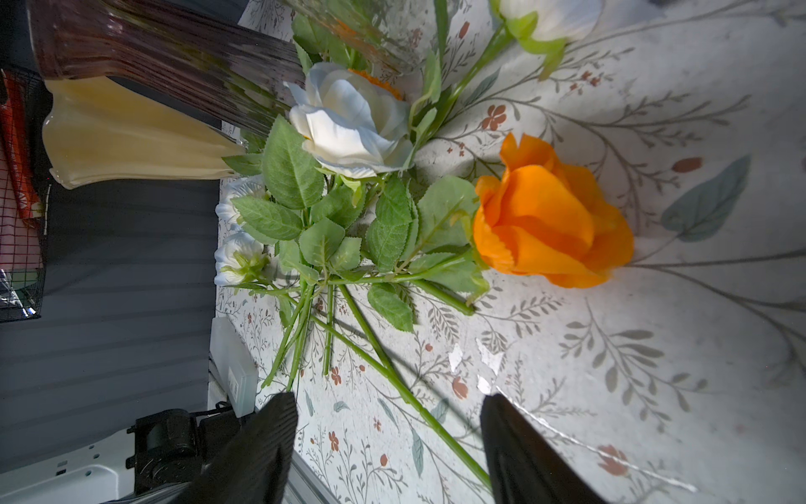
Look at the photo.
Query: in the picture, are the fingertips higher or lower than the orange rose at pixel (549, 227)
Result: lower
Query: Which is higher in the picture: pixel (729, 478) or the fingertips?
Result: the fingertips
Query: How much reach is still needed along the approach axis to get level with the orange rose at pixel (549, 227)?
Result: 39 mm
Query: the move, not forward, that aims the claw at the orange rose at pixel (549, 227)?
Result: right: 60 mm and up: 45 mm
